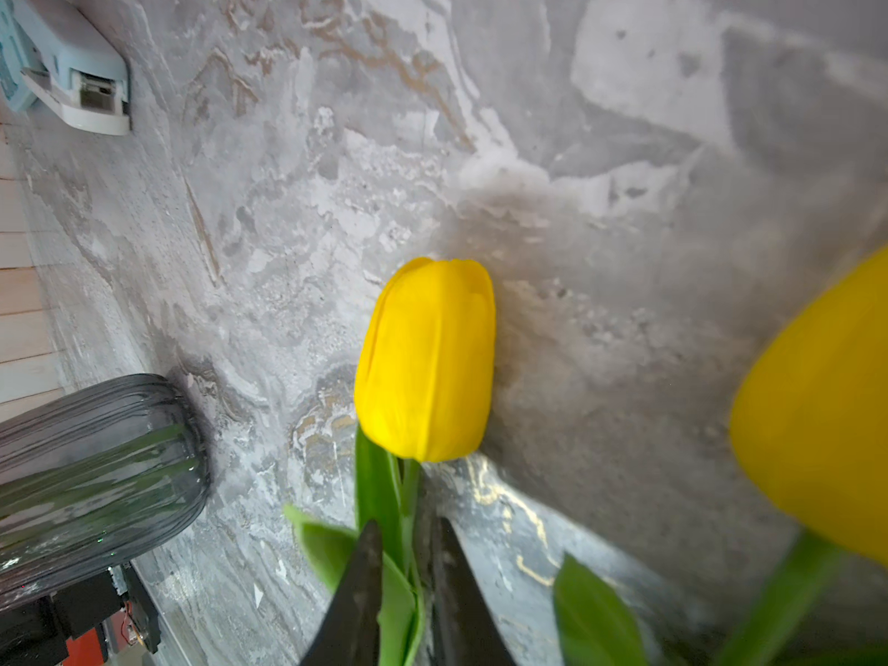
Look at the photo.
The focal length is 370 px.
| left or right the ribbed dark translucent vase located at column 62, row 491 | Left |
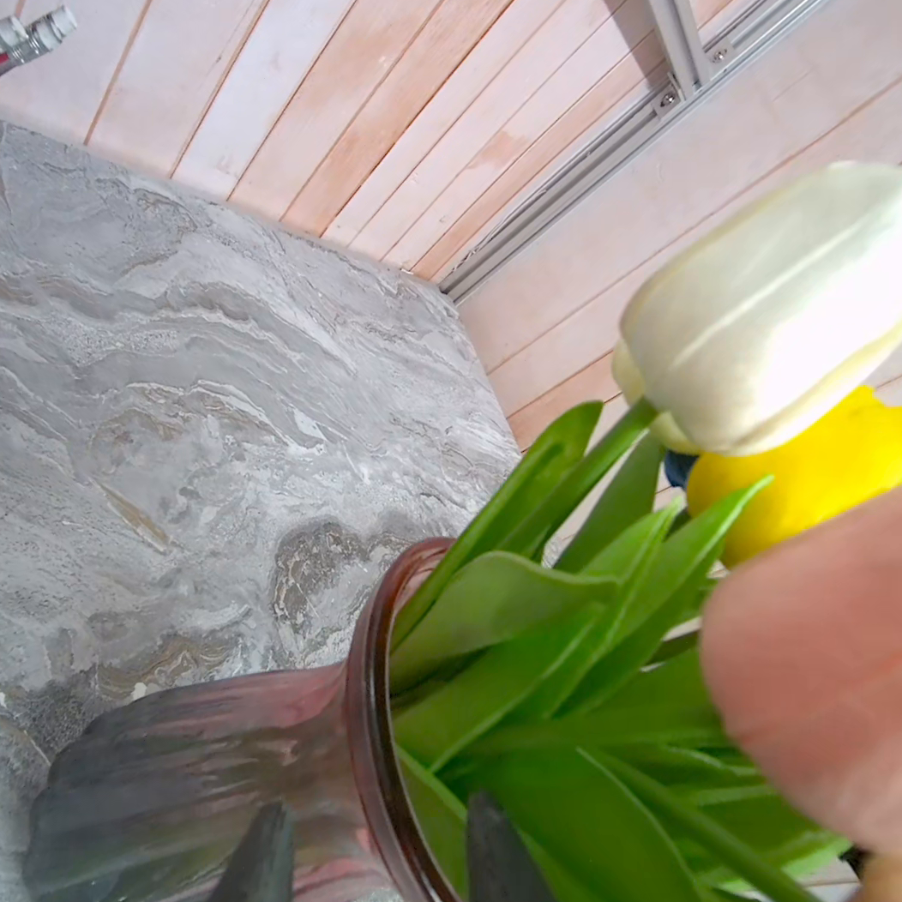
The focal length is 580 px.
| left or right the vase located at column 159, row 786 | Left |
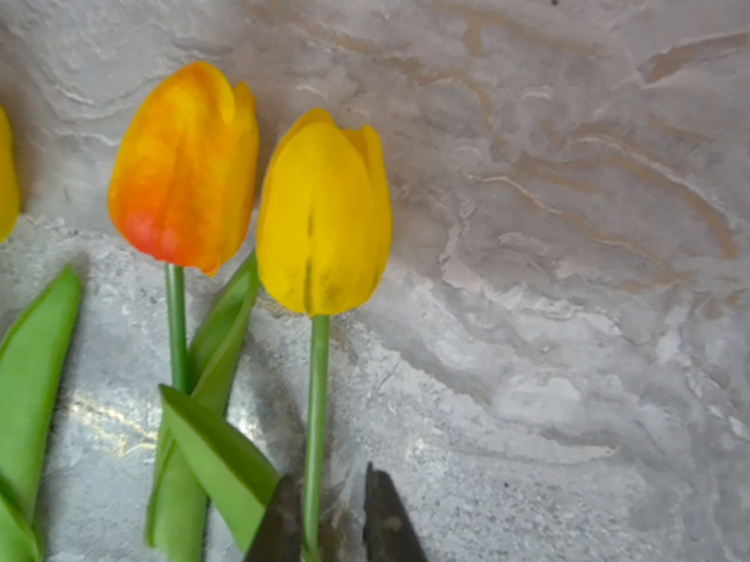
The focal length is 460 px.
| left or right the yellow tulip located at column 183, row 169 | Left |
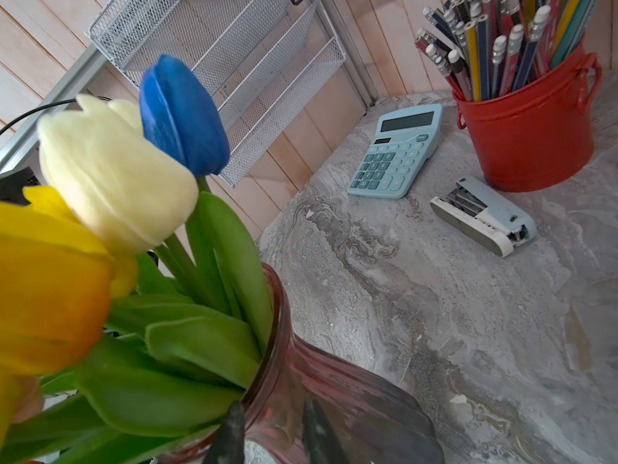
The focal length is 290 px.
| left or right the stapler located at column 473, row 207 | Right |
